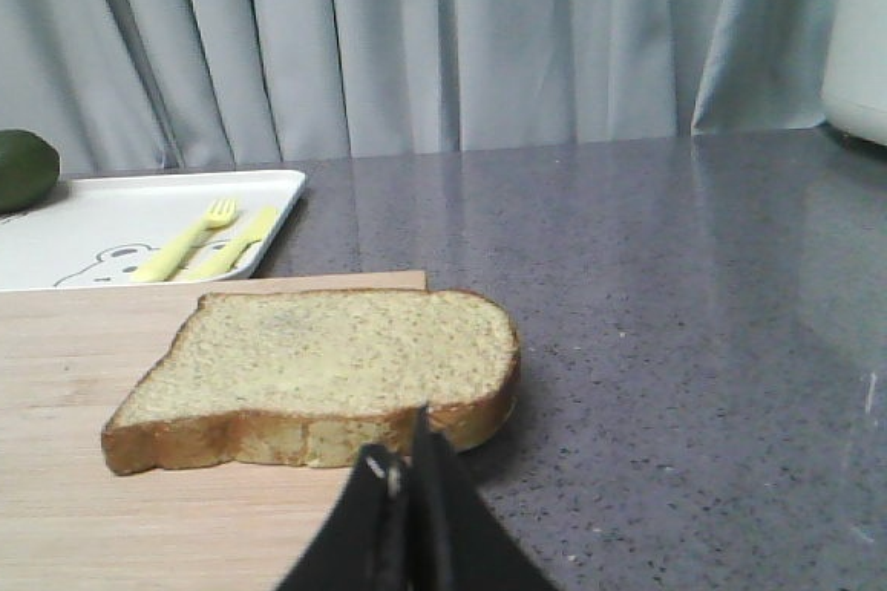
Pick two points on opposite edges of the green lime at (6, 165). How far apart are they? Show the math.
Real span ≈ 6.7 cm
Endpoints: (6, 130), (6, 212)
Span in pixels = 212 − 130 = 82 px
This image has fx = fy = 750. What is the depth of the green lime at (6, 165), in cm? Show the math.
Depth = focal length × real span ÷ span in pixels = 750 × 6.7 ÷ 82 = 61.3 cm
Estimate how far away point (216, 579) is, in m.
0.211
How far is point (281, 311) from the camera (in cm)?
33.6
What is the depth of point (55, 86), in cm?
75.7
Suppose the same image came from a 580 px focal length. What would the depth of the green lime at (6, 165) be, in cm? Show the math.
Depth = focal length × real span ÷ span in pixels = 580 × 6.7 ÷ 82 = 47.4 cm
